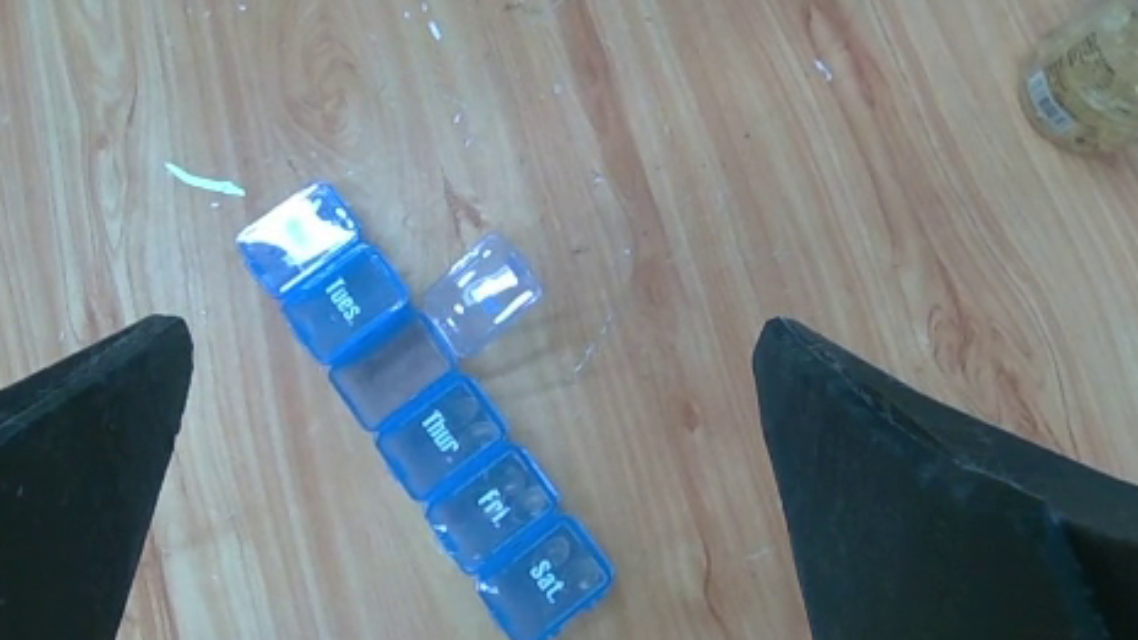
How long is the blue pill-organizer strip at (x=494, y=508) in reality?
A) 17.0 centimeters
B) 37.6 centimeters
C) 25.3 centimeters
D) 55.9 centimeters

A

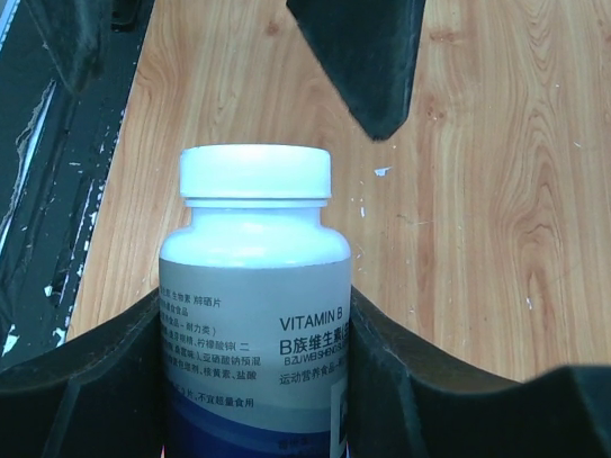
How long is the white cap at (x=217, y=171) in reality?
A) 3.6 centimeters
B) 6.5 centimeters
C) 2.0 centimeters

A

